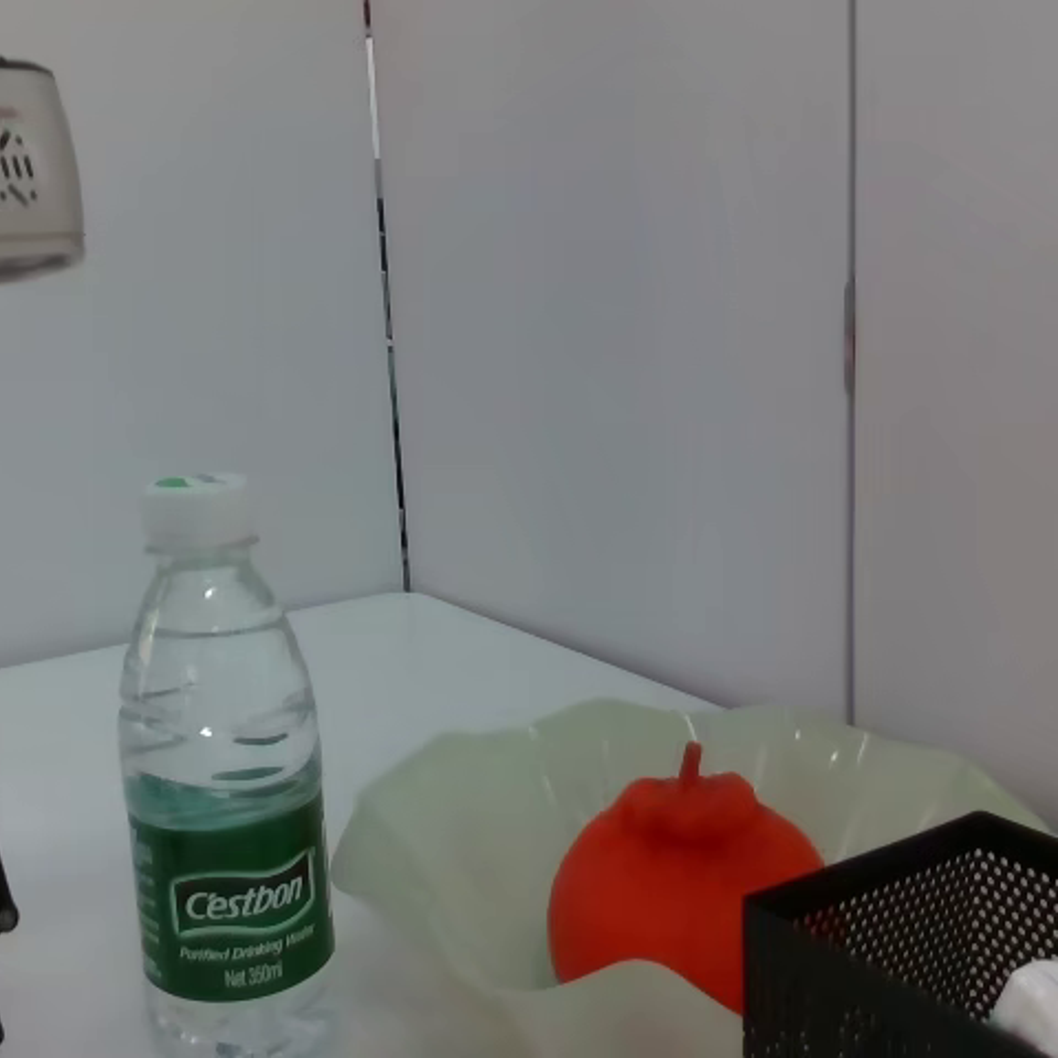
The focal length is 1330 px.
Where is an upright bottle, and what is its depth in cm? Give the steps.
Position in the image: (225, 772)
Opposite edges: (122, 774), (320, 760)
Span in pixels = √((320 − 122)² + (774 − 760)²) = 198 px
Real span ≈ 5.8 cm
Distance from the camera = focal length × real span / span in pixels = 1330 × 5.8 / 198 = 39.0 cm
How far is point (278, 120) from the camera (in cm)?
88.8
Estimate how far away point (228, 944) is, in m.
0.387
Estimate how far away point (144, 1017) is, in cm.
44.2
